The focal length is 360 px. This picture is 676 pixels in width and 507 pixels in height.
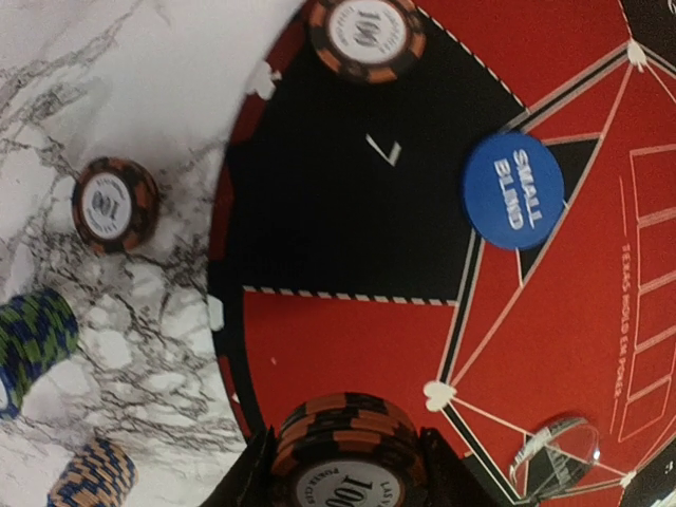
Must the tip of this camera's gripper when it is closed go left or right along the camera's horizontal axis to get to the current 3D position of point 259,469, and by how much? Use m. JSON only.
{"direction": "left", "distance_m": 0.021}

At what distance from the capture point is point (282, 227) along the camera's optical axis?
13.6 cm

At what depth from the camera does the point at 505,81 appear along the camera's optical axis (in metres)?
0.13

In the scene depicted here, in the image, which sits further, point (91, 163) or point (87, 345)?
point (87, 345)

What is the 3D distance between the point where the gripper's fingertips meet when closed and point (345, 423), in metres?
0.02

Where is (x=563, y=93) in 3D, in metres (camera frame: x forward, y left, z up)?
(0.127, -0.097, 0.074)

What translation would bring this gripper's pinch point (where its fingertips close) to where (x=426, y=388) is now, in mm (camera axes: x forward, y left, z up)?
(59, -36, -5)

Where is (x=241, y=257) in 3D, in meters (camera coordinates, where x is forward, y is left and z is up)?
(0.137, 0.041, 0.001)

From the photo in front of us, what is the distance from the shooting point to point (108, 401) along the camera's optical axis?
154 millimetres

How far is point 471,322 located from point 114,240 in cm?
15.3

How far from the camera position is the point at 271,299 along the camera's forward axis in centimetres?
14.1

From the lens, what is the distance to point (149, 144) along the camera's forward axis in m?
0.13

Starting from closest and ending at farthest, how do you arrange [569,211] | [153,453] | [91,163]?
[91,163], [569,211], [153,453]

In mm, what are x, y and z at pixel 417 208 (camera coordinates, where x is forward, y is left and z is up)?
(136, -28, 20)

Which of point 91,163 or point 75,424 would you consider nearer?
point 91,163

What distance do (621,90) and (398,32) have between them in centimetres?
12.0

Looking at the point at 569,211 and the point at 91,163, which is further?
the point at 569,211

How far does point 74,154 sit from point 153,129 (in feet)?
0.15

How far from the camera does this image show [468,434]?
0.16 metres

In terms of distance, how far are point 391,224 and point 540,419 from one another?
0.442 feet

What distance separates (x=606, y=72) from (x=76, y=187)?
0.810 ft

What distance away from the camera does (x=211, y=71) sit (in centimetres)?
12.4

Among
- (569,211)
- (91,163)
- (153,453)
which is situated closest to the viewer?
(91,163)

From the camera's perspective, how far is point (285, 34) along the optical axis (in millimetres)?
121

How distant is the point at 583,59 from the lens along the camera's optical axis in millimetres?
123

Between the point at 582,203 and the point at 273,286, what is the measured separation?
0.14 meters

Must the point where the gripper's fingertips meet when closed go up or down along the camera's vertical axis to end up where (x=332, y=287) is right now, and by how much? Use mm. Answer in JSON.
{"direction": "up", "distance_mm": 42}
